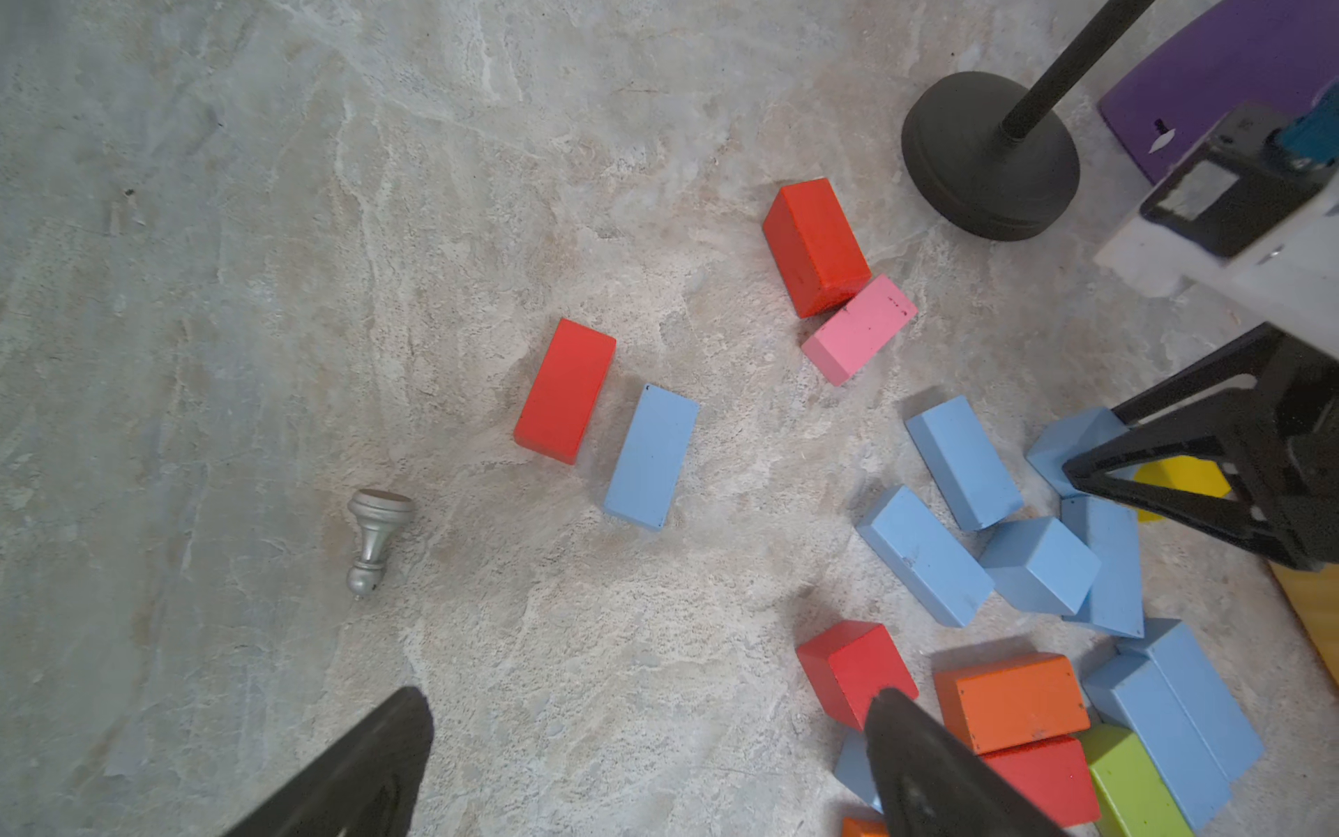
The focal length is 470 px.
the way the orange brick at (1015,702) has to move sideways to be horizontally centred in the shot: left.
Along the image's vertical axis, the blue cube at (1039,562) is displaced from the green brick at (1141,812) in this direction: up.
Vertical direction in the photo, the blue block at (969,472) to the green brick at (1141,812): down.
